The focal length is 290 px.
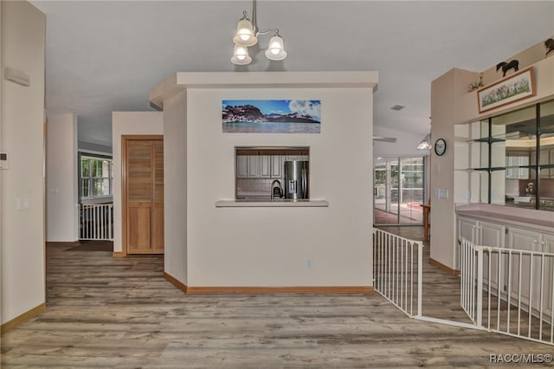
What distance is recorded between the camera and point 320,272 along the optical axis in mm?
3604

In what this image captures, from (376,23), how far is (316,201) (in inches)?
91.9

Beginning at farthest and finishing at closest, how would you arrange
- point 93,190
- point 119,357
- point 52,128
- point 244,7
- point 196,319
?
point 93,190
point 52,128
point 244,7
point 196,319
point 119,357

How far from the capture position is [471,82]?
4.20 metres

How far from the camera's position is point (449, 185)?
14.5 feet

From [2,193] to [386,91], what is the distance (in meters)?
6.04

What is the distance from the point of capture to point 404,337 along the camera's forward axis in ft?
8.58

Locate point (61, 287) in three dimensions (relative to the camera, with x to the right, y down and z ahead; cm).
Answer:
(-289, 137, 387)

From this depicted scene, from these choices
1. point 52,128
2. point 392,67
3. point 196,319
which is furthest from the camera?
point 52,128

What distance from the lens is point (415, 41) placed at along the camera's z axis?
385 centimetres

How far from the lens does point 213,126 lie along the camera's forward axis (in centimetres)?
361

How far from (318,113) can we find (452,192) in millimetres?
2476

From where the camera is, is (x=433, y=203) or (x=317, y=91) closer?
(x=317, y=91)

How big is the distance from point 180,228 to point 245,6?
2892 millimetres

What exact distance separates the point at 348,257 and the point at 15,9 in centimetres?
440

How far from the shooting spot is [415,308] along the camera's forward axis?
3238mm

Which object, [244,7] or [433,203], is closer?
[244,7]

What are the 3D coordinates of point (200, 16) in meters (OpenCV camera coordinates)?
(-0.96, -2.10, 3.61)

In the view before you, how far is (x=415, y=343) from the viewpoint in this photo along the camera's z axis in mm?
2523

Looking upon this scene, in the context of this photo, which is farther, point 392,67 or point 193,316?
point 392,67

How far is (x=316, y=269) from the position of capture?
3.61 metres

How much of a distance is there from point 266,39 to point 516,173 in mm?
3821

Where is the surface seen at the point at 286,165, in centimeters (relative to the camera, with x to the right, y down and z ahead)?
(15, -30, 463)
